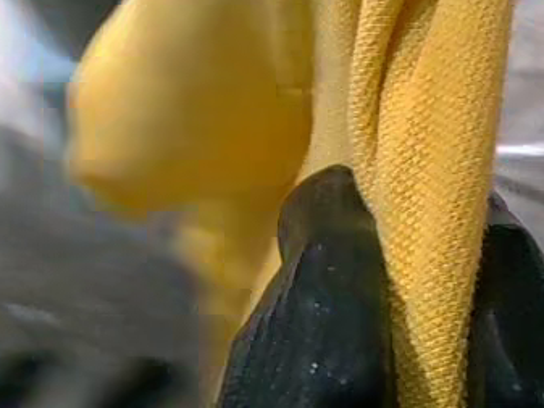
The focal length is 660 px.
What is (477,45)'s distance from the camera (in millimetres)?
62

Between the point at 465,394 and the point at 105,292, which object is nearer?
the point at 465,394

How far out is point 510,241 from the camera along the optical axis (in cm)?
6.5

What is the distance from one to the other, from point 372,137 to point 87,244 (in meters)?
0.977

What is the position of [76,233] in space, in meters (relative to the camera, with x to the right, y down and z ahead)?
(-0.285, 0.042, 1.011)

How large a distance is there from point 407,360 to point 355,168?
2.2 cm

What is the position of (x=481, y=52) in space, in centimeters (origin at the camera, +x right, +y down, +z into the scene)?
(2.1, -1.5, 6.2)

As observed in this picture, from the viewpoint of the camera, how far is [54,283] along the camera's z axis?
3.227ft

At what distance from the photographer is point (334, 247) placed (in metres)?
0.064

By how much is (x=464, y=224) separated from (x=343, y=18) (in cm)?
3.0

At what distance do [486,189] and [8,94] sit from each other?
1156mm

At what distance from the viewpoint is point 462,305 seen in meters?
0.059

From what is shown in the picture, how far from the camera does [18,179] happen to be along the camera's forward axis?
1.049 m

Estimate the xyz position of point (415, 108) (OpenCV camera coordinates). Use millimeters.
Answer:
(14, -10, 64)

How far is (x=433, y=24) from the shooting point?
65mm

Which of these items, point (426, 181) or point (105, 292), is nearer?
point (426, 181)

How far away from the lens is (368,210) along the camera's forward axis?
0.069 metres

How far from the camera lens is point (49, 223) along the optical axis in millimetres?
1020
